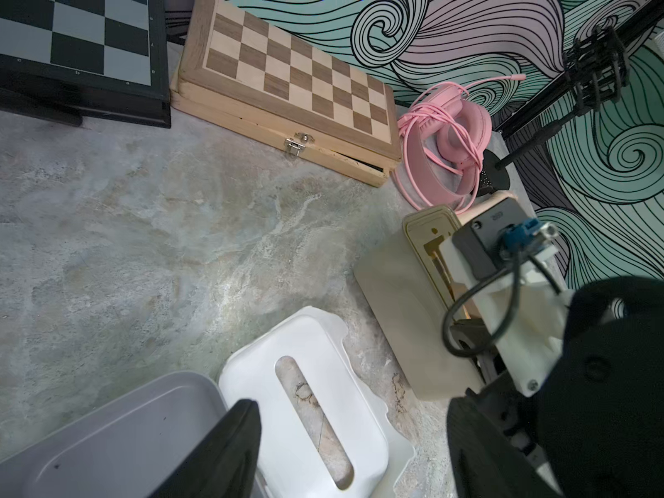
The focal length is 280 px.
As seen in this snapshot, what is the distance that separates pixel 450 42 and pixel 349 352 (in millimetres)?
529

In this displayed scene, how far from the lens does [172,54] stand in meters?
0.359

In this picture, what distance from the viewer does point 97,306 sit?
0.246 m

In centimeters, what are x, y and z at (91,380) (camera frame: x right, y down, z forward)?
(-18.3, 9.5, 22.8)

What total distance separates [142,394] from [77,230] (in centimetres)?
14.3

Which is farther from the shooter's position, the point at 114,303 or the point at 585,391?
the point at 114,303

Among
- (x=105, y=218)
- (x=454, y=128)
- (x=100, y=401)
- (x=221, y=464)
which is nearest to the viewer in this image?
(x=221, y=464)

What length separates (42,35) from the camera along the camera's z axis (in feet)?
0.882

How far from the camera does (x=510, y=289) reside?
15.9 centimetres

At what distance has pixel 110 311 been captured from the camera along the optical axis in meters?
0.248

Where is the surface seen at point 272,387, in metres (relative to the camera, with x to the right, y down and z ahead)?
(-0.057, 0.126, 0.274)

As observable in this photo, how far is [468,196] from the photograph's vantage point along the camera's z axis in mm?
531

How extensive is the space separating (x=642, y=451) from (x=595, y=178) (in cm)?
74.8

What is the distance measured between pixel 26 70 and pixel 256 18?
24.4 cm

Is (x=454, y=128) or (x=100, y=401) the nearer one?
(x=100, y=401)

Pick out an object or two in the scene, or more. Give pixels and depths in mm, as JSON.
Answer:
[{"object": "white slotted lid", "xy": [262, 388], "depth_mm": 271}, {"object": "open grey tissue box", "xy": [111, 432], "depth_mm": 221}]

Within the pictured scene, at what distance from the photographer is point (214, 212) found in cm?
31.5

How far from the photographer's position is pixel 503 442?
68mm
